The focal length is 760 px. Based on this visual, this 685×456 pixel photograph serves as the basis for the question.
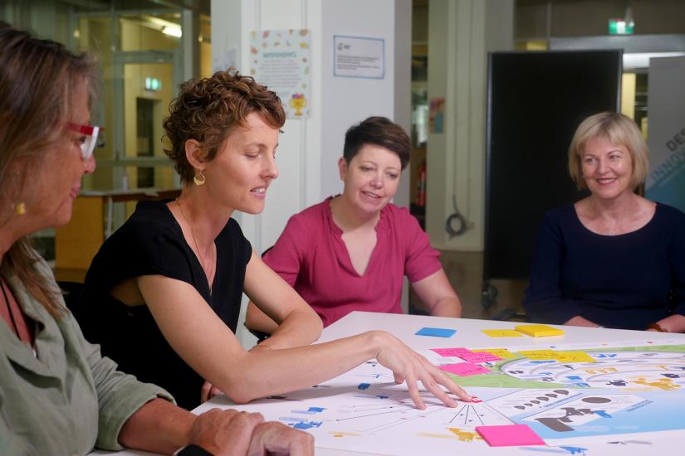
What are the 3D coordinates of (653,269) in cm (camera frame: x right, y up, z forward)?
(125, -17, 304)

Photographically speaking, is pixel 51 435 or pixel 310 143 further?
pixel 310 143

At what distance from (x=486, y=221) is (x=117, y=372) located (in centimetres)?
539

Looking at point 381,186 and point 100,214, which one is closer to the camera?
point 381,186

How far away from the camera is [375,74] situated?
429 cm

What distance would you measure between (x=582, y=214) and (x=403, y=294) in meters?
1.75

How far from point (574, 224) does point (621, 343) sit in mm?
1015

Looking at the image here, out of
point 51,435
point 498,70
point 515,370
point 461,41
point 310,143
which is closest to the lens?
point 51,435

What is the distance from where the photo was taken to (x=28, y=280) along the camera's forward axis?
4.47ft

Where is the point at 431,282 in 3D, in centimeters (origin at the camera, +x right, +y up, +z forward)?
(36, -22, 307)

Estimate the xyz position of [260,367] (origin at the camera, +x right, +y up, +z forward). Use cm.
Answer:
(-18, -30, 163)

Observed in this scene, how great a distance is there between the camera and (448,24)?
10.2 meters

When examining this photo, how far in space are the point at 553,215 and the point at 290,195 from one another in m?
1.54

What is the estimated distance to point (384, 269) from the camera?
2.99 metres

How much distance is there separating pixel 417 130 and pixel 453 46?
120 inches

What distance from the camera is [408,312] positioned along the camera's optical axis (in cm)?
513

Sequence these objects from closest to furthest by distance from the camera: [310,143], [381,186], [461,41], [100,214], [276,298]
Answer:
[276,298] < [381,186] < [310,143] < [100,214] < [461,41]

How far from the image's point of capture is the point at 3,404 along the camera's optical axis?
1.18 metres

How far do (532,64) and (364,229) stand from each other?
12.8 feet

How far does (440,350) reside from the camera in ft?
6.91

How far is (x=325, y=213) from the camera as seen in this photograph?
3.04 meters

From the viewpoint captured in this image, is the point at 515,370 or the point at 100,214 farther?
the point at 100,214

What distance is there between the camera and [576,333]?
2.35 m
